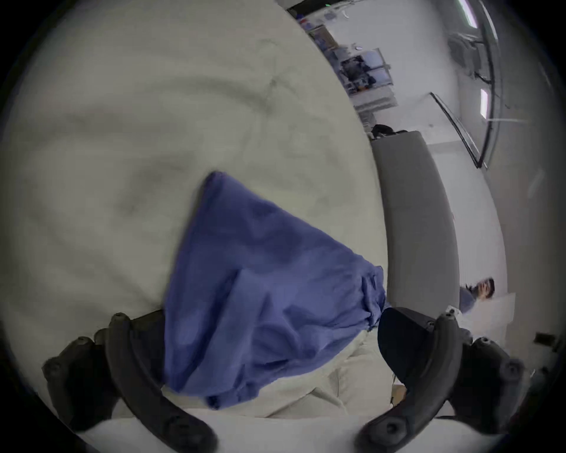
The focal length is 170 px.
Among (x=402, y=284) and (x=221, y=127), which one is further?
(x=402, y=284)

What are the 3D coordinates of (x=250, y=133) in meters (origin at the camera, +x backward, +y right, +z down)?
(-0.137, -0.030, -0.086)

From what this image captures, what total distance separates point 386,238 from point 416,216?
26.3 centimetres

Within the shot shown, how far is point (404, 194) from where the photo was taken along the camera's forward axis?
38.13 inches

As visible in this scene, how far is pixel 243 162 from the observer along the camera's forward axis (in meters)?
0.130

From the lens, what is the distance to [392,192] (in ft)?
3.411

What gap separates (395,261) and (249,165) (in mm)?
1080

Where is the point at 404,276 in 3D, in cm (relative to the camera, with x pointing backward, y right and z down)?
(-82.1, 73.2, 30.0)

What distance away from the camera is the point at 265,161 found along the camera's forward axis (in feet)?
0.493

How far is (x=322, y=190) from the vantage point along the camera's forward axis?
0.243 meters

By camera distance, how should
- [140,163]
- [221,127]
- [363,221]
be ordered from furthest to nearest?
[363,221] > [221,127] > [140,163]

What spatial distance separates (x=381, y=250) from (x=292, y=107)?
79.5 cm

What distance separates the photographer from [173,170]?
8.7 centimetres

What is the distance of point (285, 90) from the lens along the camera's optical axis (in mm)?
197

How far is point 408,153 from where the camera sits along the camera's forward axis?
1011mm

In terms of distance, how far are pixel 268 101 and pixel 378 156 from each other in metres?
1.384

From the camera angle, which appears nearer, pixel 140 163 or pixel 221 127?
pixel 140 163

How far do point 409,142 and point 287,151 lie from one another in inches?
58.06

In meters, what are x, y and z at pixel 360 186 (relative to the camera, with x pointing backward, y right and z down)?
(-0.493, 0.249, -0.129)

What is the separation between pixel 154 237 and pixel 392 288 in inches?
44.39

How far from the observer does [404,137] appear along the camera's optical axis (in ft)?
3.472

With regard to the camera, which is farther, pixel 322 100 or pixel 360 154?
pixel 360 154

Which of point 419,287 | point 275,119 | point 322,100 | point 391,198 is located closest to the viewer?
point 275,119
